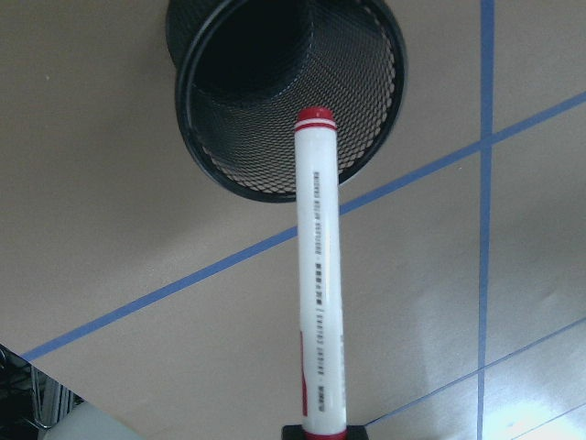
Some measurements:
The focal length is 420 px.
pixel (209, 158) distance to camera	6.8 in
pixel (444, 177) distance to camera	14.0 in
pixel (255, 389) distance to camera	18.5 in
pixel (4, 137) distance to camera	9.2 in
pixel (86, 181) distance to camera	10.4 in
pixel (330, 384) distance to camera	5.3 in
